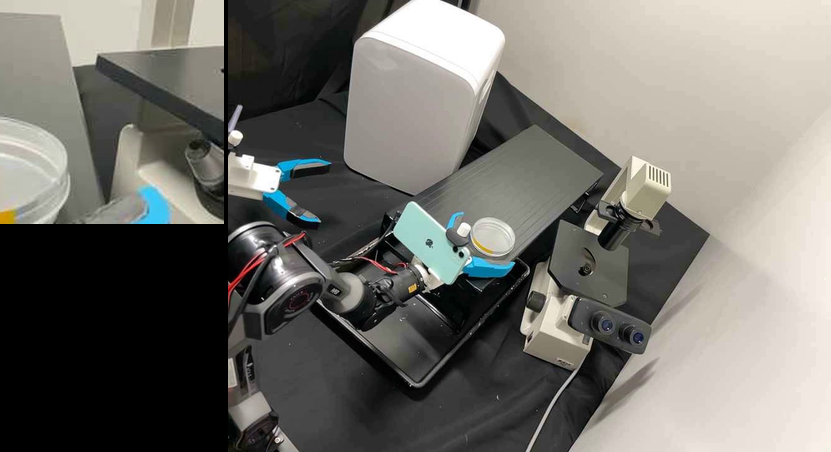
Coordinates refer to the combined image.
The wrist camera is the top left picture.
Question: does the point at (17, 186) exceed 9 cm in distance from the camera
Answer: Yes

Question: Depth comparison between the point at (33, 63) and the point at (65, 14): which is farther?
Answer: The point at (65, 14)

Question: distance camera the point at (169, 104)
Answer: 27.6 cm

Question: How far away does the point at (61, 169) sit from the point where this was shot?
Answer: 19.1 cm

